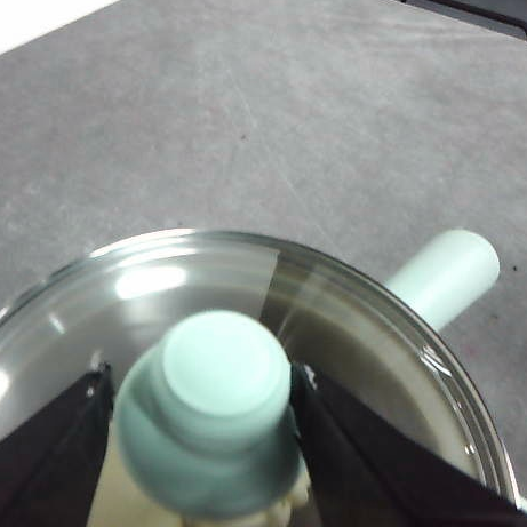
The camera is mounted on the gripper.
Prompt: State the distance between the gripper fingertips and the green lid knob seen at [212, 391].
Response: 28 millimeters.

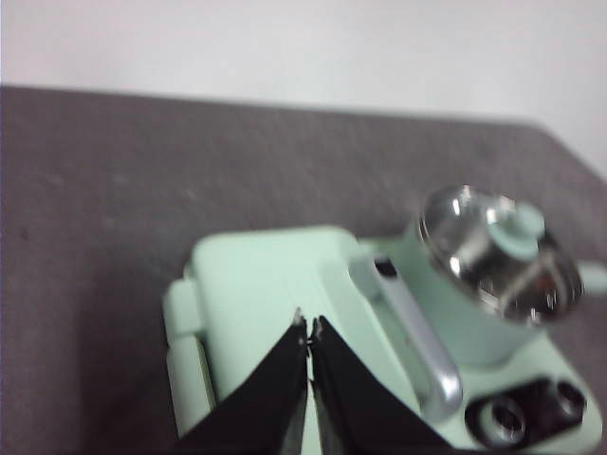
Prompt: State the distance between the gripper fingertips and the flat griddle cover seen at [265, 293].
a) 104 millimeters b) 225 millimeters
Response: b)

